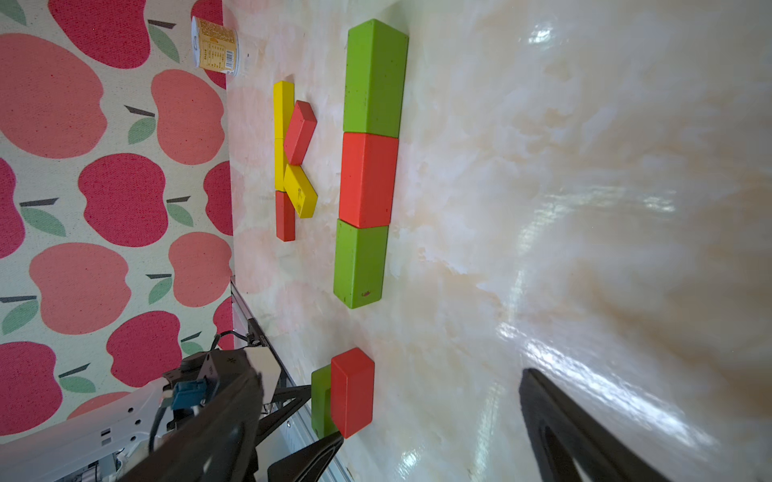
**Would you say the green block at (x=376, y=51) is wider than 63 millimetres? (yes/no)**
no

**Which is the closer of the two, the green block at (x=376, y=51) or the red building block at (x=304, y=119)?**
the green block

